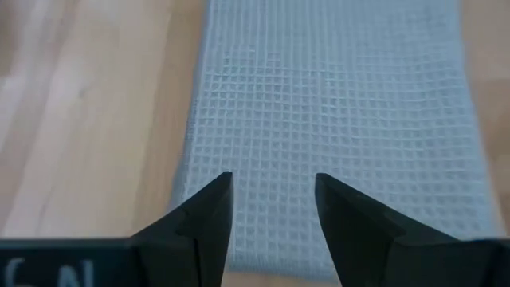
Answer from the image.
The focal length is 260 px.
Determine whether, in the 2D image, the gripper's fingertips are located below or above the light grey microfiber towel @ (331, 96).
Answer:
In the 2D image, the gripper's fingertips are below the light grey microfiber towel @ (331, 96).
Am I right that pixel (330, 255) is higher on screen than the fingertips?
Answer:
No.
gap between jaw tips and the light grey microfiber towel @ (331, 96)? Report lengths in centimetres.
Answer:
Something like 10.4 centimetres.
